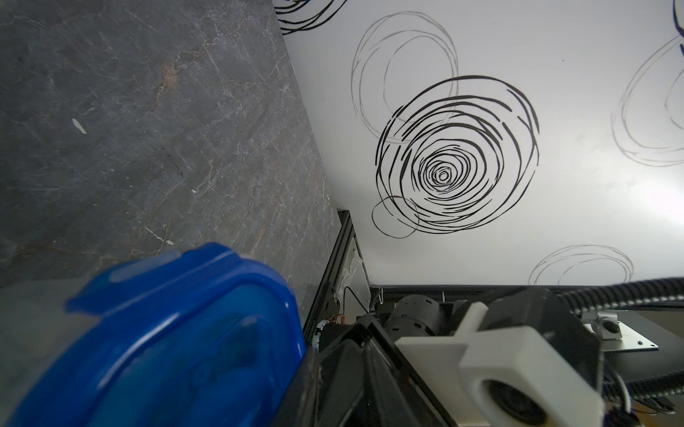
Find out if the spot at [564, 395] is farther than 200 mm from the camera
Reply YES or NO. NO
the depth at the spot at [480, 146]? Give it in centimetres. 46.5
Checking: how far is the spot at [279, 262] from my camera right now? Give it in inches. 13.0
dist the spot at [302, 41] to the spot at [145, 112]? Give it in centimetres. 35.0
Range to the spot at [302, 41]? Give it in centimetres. 44.1
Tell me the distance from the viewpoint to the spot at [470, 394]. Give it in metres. 0.094
